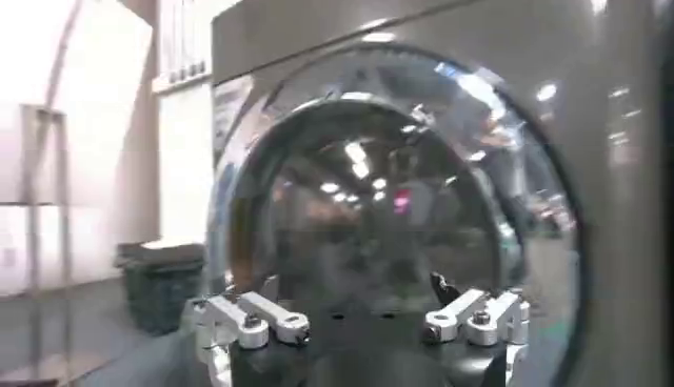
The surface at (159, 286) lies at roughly 203.4 cm from the camera.
